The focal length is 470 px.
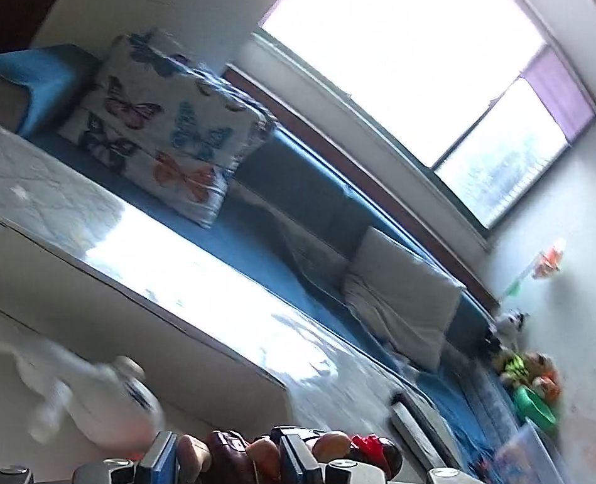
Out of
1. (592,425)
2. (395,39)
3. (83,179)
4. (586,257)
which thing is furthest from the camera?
(395,39)

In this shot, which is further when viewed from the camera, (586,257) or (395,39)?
(395,39)

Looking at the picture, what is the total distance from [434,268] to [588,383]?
3.216 feet

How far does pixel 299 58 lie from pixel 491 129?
1.339 m

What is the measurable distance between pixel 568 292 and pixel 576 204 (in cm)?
64.2

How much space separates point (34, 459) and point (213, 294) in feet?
1.083

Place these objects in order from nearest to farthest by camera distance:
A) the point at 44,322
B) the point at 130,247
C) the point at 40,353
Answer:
the point at 40,353, the point at 44,322, the point at 130,247

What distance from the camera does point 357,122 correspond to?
2.598 metres

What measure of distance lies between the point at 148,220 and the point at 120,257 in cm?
11.2

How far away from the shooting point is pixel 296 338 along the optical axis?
59.7 cm

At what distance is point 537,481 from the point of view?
1.550 meters

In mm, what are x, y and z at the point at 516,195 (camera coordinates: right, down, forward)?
(1562, -386, 3086)

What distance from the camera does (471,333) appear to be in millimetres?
2341

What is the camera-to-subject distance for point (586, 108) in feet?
9.125

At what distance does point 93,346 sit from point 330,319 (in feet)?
4.701

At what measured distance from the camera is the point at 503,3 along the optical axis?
8.229 ft

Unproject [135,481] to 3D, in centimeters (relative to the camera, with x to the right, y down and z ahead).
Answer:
(-3.8, 5.6, 9.4)

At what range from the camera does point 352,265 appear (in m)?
2.077

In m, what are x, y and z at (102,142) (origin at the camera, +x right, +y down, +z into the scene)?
(-0.616, -0.344, 1.399)

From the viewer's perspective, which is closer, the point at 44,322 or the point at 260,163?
the point at 44,322

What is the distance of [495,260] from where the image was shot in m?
2.961

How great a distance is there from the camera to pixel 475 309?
92.08 inches

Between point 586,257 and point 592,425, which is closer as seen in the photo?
point 592,425
